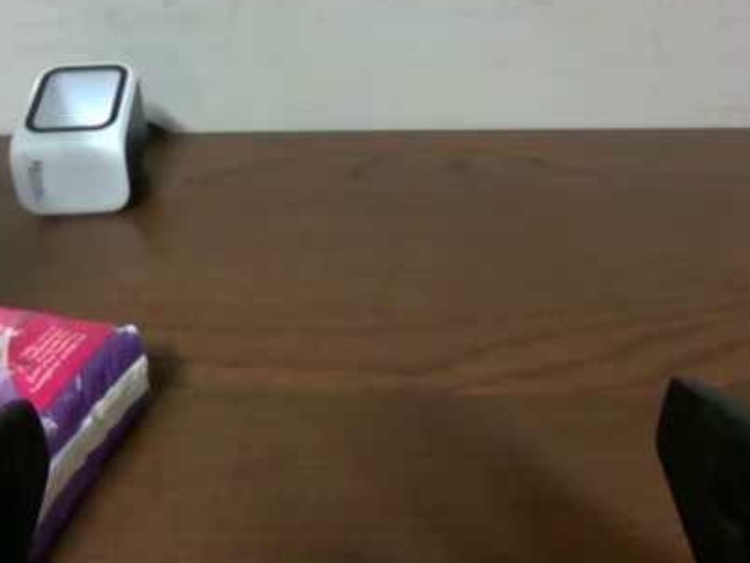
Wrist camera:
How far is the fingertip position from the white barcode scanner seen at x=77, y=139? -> About 42.2 cm straight-line.
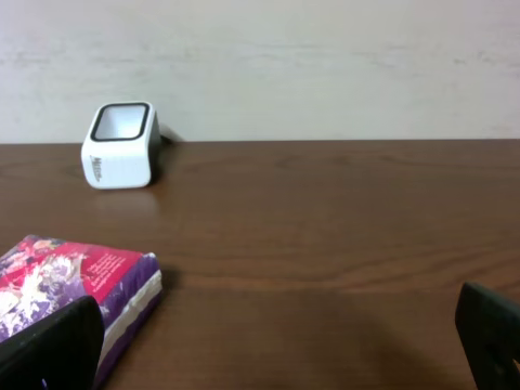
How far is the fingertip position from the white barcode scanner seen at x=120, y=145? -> About 42.3 cm straight-line.
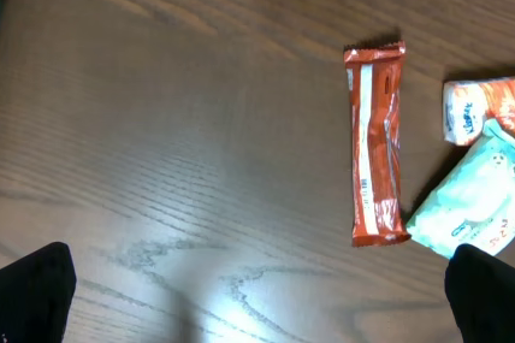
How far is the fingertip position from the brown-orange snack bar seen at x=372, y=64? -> About 27.6 cm straight-line.
